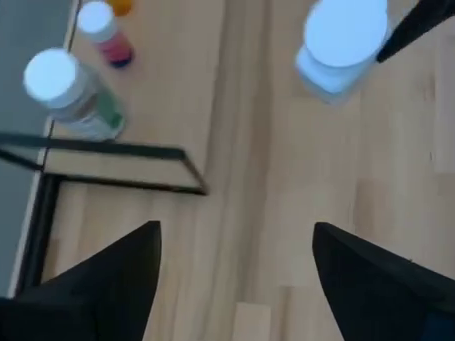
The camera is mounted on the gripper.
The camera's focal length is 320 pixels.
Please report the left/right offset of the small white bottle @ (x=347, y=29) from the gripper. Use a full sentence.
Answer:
Measured sideways from the fingers, the position of the small white bottle @ (x=347, y=29) is 5.7 cm to the right.
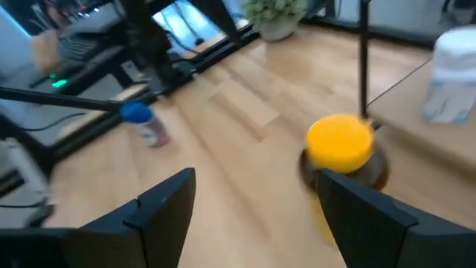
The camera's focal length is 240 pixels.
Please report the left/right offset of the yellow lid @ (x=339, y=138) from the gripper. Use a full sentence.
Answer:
Measured sideways from the fingers, the position of the yellow lid @ (x=339, y=138) is 6.6 cm to the right.
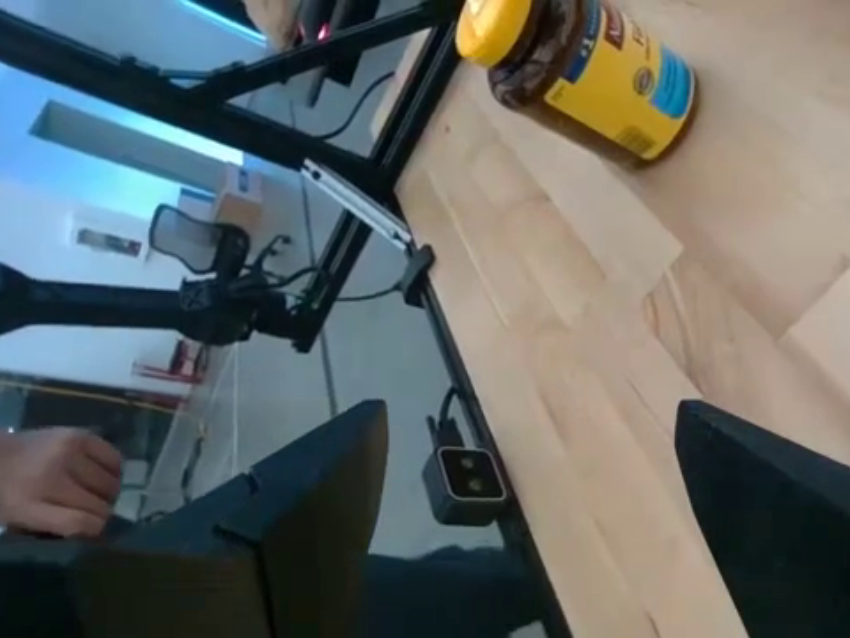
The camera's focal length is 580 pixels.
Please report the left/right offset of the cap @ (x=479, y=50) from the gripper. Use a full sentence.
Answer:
Measured sideways from the fingers, the position of the cap @ (x=479, y=50) is 1.4 cm to the left.
